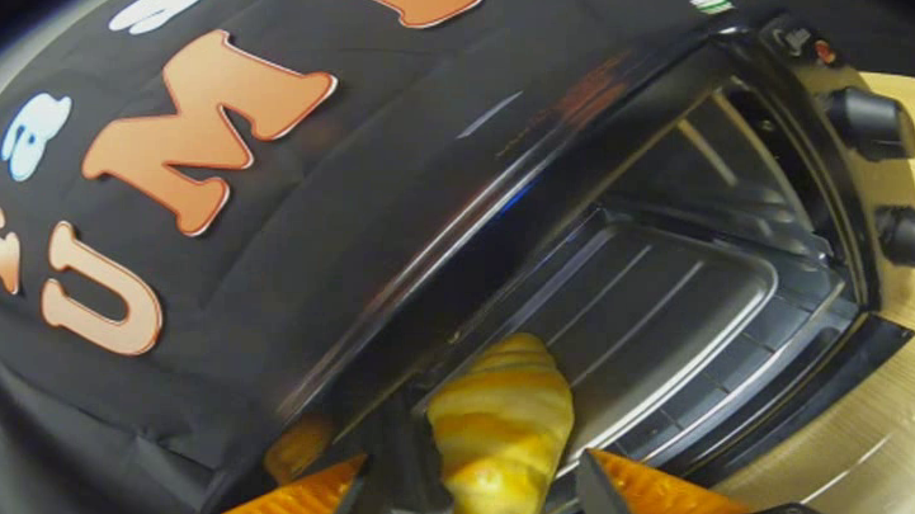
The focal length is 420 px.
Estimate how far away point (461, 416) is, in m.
0.19
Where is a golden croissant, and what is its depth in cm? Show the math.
Pixel: (500, 411)
Endpoints: (442, 458), (573, 426)
Span in pixels = √((573 − 442)² + (458 − 426)²) = 135 px
Physical span ≈ 6.2 cm
Distance = focal length × physical span ÷ span in pixels = 420 × 6.2 ÷ 135 = 19.3 cm
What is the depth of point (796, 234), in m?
0.12
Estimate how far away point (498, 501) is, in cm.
15.6
